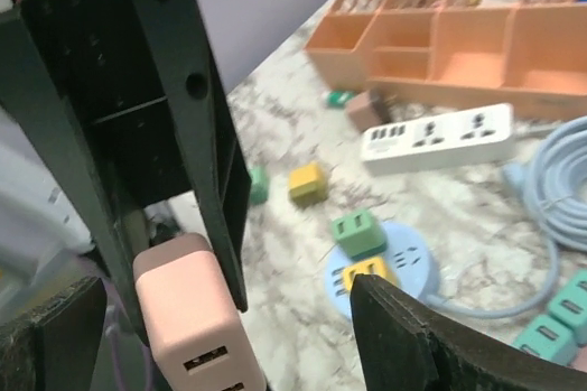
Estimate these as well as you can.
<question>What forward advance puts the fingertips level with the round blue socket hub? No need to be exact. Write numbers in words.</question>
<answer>nineteen centimetres</answer>
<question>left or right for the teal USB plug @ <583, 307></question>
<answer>right</answer>
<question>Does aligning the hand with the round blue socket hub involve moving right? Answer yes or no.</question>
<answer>yes</answer>
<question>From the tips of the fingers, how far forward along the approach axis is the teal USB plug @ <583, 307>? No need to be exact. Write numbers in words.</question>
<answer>eight centimetres</answer>
